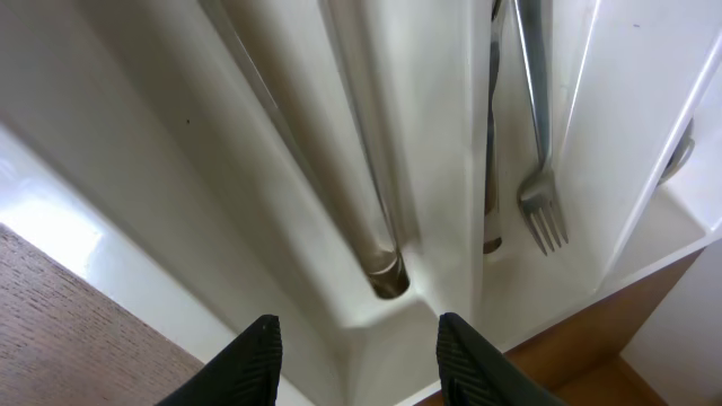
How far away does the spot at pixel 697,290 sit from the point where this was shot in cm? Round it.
About 53 cm
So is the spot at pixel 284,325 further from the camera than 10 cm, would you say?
Yes
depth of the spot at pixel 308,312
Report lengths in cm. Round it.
About 21 cm
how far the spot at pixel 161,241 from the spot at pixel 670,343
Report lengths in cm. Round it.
About 81 cm
